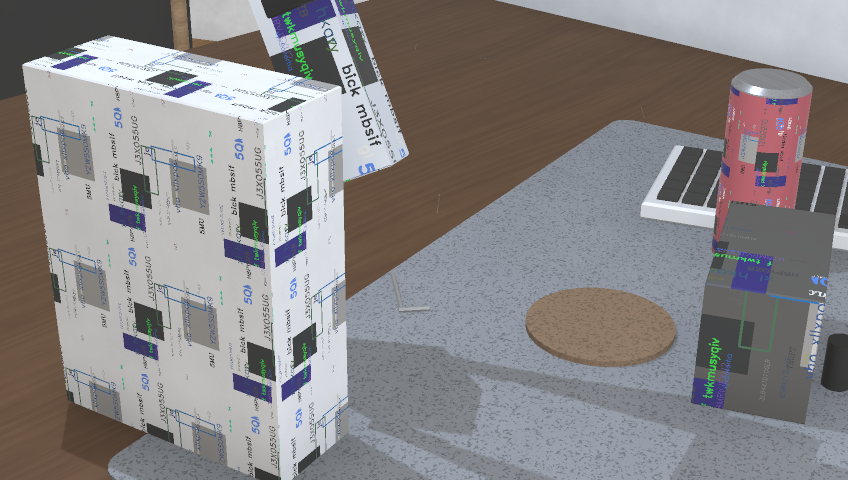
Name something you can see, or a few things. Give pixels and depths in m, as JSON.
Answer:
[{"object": "box", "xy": [196, 248], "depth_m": 0.619}, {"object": "cap", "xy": [836, 363], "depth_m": 0.734}]

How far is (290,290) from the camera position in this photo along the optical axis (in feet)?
2.019

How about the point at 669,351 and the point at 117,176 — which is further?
the point at 669,351

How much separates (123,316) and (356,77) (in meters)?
0.178

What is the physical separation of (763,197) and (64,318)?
46.3 centimetres

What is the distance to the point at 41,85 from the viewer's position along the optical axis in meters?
0.635

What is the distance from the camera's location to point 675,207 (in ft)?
3.103

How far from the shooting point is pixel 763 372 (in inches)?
27.76

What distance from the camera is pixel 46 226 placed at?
676 millimetres

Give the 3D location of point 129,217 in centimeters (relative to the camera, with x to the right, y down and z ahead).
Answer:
(-14.9, -1.1, 63.7)

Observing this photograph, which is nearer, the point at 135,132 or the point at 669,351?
the point at 135,132

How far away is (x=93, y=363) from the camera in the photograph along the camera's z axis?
0.699m

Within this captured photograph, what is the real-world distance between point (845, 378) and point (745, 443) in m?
0.088

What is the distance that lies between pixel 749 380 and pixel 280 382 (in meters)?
0.269

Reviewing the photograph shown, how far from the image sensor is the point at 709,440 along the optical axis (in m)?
0.696

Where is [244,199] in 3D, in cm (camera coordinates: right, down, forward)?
(-8.4, -1.9, 58.8)

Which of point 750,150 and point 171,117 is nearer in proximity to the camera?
point 171,117

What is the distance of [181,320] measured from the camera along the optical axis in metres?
0.645
